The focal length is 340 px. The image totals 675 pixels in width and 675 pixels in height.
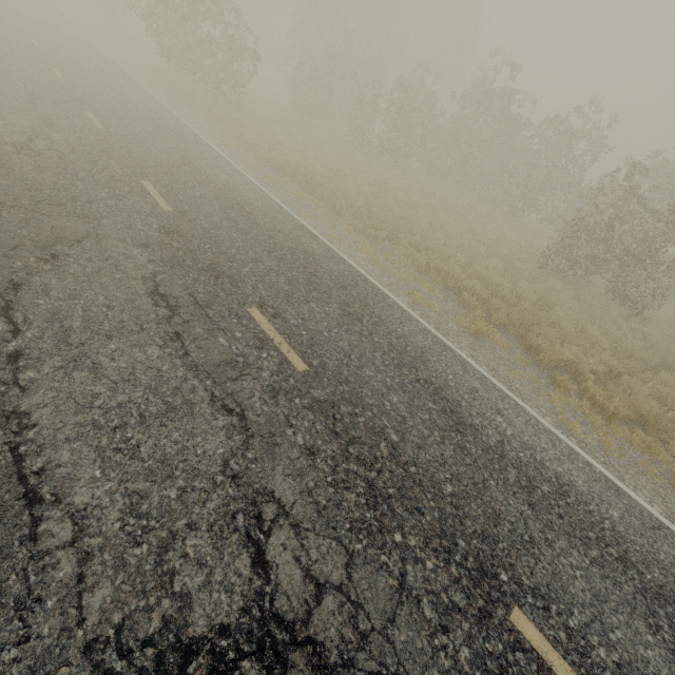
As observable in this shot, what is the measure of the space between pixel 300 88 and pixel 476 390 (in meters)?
25.3

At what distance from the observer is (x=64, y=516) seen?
2.76 metres

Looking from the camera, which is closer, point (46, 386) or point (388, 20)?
point (46, 386)

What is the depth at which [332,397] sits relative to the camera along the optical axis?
183 inches

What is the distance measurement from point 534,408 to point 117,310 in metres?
7.32

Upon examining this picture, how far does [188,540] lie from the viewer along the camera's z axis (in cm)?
289

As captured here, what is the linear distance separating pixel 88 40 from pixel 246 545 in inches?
1161

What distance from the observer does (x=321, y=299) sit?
6559 millimetres

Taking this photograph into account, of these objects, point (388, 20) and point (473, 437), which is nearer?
point (473, 437)

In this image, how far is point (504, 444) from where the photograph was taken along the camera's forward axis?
17.0 ft

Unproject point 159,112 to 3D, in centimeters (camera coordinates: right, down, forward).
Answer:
(-694, -880, 1319)

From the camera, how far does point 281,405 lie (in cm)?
426

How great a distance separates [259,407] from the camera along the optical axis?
4.13 meters

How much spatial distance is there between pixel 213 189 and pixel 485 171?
20.6 metres

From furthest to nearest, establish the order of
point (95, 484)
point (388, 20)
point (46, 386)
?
point (388, 20)
point (46, 386)
point (95, 484)

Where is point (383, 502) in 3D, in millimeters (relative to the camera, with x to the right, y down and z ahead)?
(505, 1817, 3715)

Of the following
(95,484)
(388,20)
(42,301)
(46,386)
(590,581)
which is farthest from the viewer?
(388,20)

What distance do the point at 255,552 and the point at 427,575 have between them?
168 centimetres

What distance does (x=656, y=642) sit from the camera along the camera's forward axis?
3.56m

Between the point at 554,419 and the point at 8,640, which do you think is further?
the point at 554,419

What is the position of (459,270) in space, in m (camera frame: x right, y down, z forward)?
(3.46, -1.90, 9.59)

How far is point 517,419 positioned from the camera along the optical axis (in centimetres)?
586
